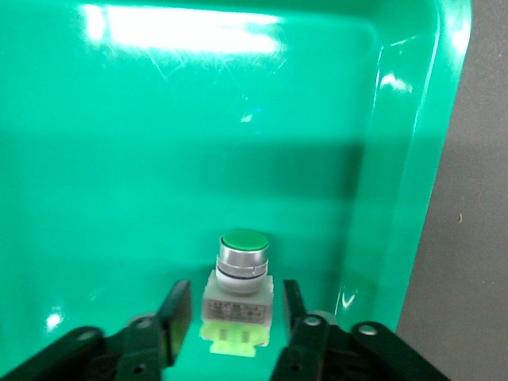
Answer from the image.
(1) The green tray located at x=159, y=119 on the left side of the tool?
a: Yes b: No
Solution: a: Yes
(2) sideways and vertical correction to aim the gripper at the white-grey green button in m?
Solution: Right: 0.001 m, up: 0.011 m
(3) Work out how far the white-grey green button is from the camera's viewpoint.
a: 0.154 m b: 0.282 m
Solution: a: 0.154 m
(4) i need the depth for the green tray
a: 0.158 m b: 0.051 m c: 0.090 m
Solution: a: 0.158 m
